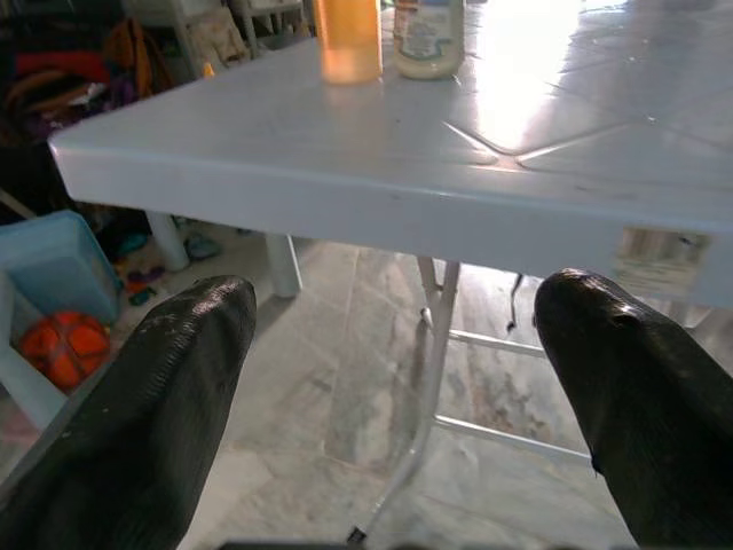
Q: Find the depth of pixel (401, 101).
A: Its depth is about 34.7 cm.
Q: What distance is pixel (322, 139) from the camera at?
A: Its depth is about 29.3 cm.
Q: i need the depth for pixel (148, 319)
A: The depth is 7.5 cm.
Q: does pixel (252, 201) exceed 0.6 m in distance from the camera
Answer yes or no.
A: No
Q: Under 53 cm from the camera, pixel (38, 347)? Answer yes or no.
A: No
